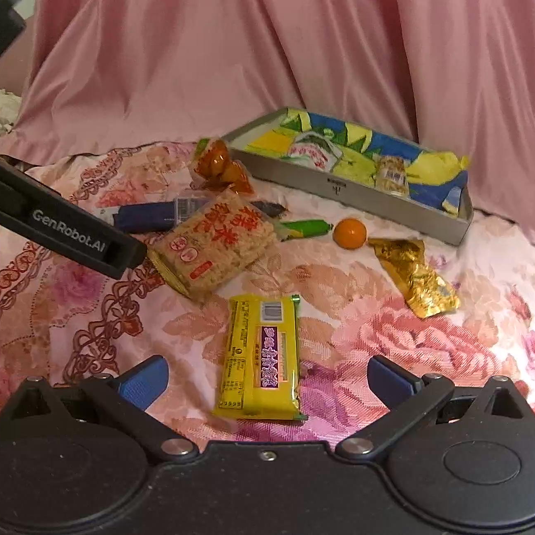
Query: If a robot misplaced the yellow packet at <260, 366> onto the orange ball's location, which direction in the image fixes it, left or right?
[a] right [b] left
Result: b
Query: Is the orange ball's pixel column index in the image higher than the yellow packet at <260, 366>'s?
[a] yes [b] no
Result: a
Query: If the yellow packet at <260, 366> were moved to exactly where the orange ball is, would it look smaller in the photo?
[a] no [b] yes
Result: b
